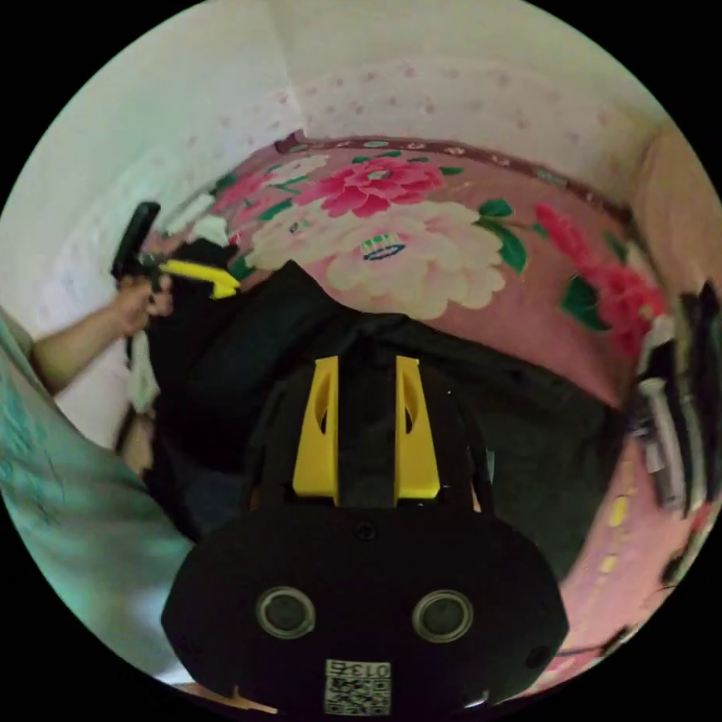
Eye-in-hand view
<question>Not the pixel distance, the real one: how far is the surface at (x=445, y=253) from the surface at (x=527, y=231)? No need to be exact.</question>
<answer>It's about 0.27 metres.</answer>
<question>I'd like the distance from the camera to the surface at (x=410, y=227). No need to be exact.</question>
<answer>Maybe 0.49 metres.</answer>
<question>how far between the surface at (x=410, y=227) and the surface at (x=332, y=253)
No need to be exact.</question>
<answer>~0.21 metres</answer>
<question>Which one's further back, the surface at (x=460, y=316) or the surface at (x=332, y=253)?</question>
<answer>The surface at (x=332, y=253) is further away.</answer>
